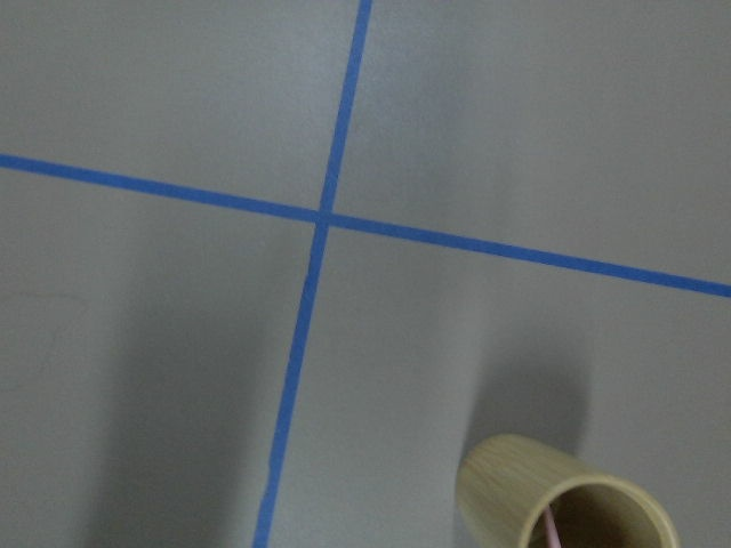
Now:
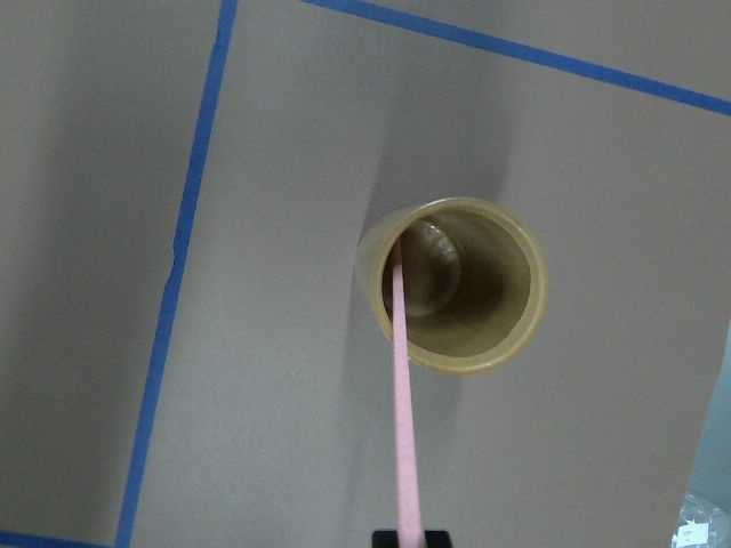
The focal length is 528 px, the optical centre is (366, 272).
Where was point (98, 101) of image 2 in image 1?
[205, 332]
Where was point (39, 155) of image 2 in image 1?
[150, 385]
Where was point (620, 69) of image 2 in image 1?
[666, 271]
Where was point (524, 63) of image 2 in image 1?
[579, 273]
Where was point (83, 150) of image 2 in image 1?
[191, 377]
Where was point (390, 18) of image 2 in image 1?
[457, 244]
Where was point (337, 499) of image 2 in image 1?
out of view
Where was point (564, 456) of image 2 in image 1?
out of view
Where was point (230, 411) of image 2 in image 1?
out of view
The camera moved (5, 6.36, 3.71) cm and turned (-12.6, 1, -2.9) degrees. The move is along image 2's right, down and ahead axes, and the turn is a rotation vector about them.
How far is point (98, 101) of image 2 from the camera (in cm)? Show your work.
Same point in image 1: (205, 332)
Lens distortion: small
Corrected for the turn = (205, 332) rotated by (12.6, -1, 2.9) degrees = (195, 207)
Parallax in y = 207 − 101 = 106 px
Pixels from centre = 207 − 272 = -65 px
Depth = (focal length × move down − pixels from centre × move ahead) ÷ parallax = (528 × 6.36 − (-65) × 3.71) ÷ 106 = (3358.08 − (-241.15)) ÷ 106 = 3599.23 ÷ 106 = 34.0 cm
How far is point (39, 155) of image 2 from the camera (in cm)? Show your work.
Same point in image 1: (150, 385)
Lens distortion: small
Corrected for the turn = (150, 385) rotated by (12.6, -1, 2.9) degrees = (141, 257)
Parallax in x = 141 − 39 = 102 px
Pixels from centre = 141 − 366 = -225 px
Depth = (focal length × move right − pixels from centre × move ahead) ÷ parallax = (528 × 5 − (-225) × 3.71) ÷ 102 = (2640 − (-834.75)) ÷ 102 = 3474.75 ÷ 102 = 34.1 cm
